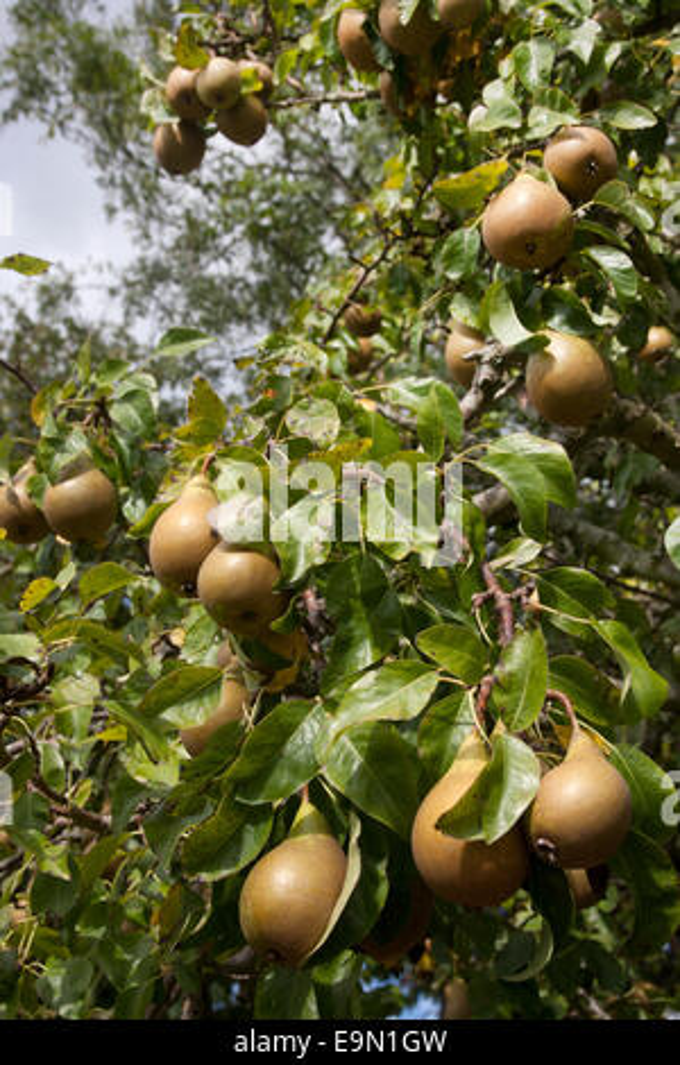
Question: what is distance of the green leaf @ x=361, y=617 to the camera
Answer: about 86.2 cm

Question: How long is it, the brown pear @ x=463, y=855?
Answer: about 9.1 cm

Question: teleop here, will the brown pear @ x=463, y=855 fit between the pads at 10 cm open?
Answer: yes

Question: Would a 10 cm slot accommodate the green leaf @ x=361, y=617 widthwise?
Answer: yes

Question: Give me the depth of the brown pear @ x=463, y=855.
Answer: about 77.3 cm

